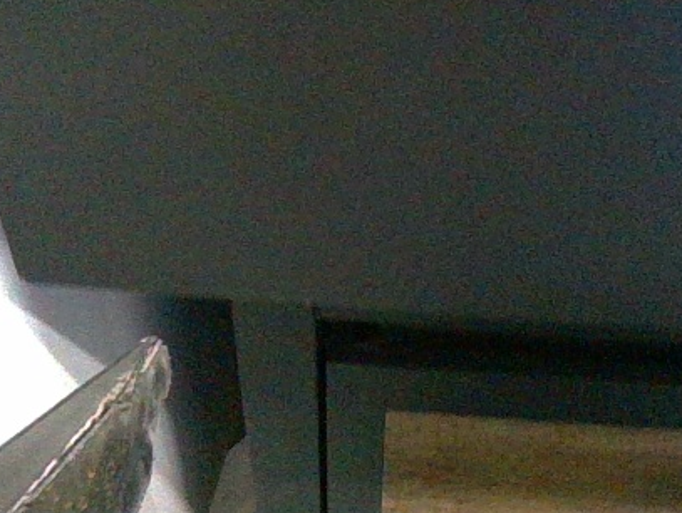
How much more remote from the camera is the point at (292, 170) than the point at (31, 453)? 11.7 cm.
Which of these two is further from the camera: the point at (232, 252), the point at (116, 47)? The point at (232, 252).
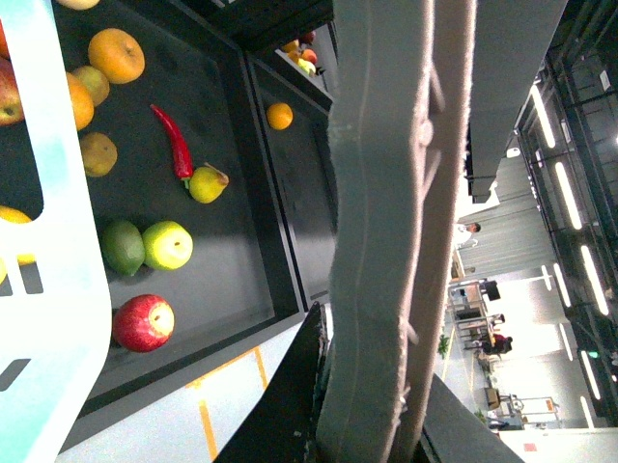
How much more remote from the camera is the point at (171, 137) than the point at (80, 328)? 51.8 cm.
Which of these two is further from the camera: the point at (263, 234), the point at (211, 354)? The point at (263, 234).
